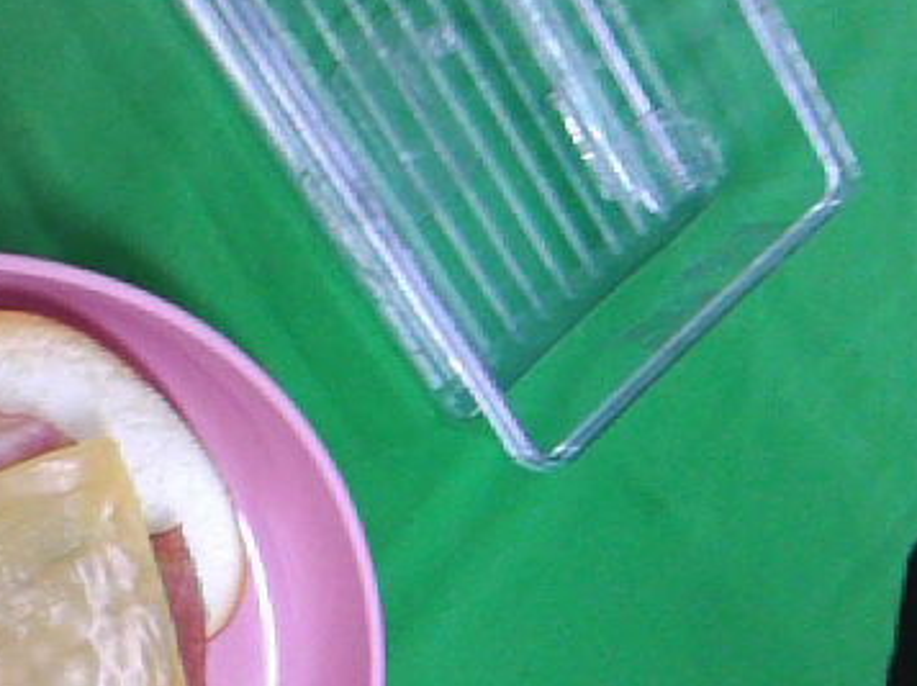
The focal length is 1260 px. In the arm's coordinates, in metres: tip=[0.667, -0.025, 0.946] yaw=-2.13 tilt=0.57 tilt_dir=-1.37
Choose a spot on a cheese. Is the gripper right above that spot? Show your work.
Cheese: pixel (21, 653)
Going straight down, the gripper lands at: (32, 453)
Error right in the picture ≈ 0.000 m
Error up in the picture ≈ -0.044 m
Picture right, in the arm's axes = (cos(yaw), sin(yaw)) = (cos(-2.13), sin(-2.13)) = (-0.531, -0.848)
Picture up, in the arm's axes = (-sin(yaw), cos(yaw)) = (0.848, -0.531)
Move = error right × picture right + error up × picture up = 0.000 × (-0.531, -0.848) + (-0.044) × (0.848, -0.531) = (-0.037, 0.023) m
Goal = tip + move = (0.667, -0.025) + (-0.037, 0.023) = (0.630, -0.002) m
Distance to move = √((-0.037)² + 0.023²) = 0.044 m
Lined up (within 0.02 m)? 0.044 ≥ 0.02, so no
